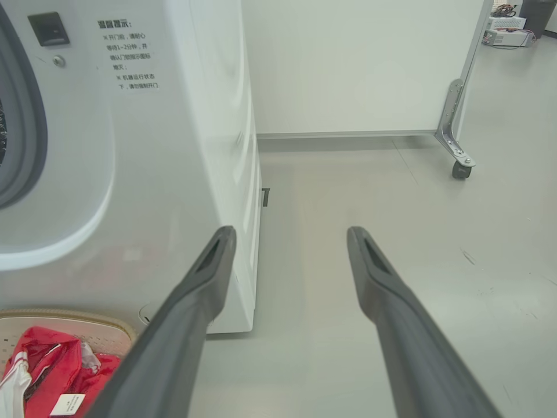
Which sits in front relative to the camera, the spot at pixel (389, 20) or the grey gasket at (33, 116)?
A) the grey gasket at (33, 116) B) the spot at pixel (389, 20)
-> A
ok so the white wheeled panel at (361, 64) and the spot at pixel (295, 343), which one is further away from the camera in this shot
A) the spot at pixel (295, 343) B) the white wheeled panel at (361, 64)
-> B
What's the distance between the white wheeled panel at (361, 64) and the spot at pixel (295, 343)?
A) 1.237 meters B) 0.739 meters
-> B
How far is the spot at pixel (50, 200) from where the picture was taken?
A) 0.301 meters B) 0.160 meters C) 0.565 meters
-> A
